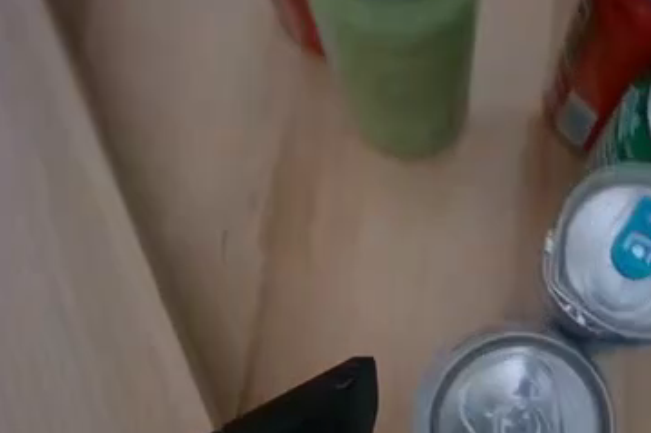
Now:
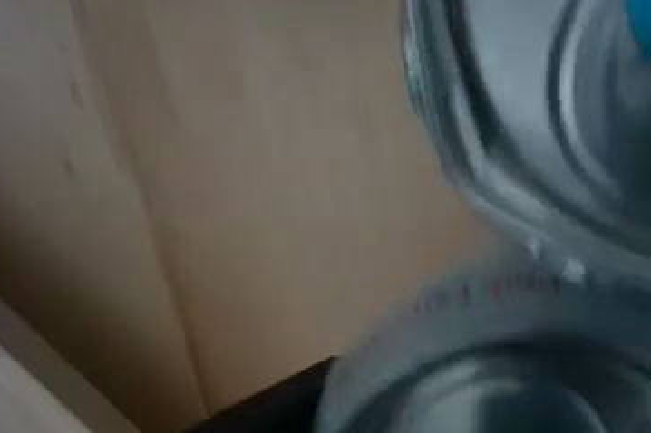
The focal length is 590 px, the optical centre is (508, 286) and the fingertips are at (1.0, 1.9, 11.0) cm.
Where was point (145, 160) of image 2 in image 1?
[279, 249]
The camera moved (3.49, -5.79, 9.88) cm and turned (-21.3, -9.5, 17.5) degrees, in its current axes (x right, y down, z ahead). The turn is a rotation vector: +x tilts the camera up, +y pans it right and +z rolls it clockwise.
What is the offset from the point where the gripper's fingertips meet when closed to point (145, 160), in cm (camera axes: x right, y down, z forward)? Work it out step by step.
Same point in image 1: (279, 249)
Lens distortion: small
Corrected for the turn = (279, 249) rotated by (21.3, 9.5, -17.5) degrees = (338, 85)
Disparity in x = 338 - 145 = 193 px
Pixels from centre = 338 - 508 = -170 px
Depth = (focal length · move right - pixels from centre · move ahead) / disparity = (590 · 3.49 - (-170) · 9.88) / 193 = (2059.1 - (-1679.6)) / 193 = 3738.7 / 193 = 19.4 cm
Right of the camera ≈ -12.1 cm
Down from the camera ≈ -4.2 cm
Offset = (right, down, depth) - fingertips = (-12.1, -4.2, 19.4) - (1.0, 1.9, 11.0) = (-13.1, -6.1, 8.4) cm
Between the fingers? no
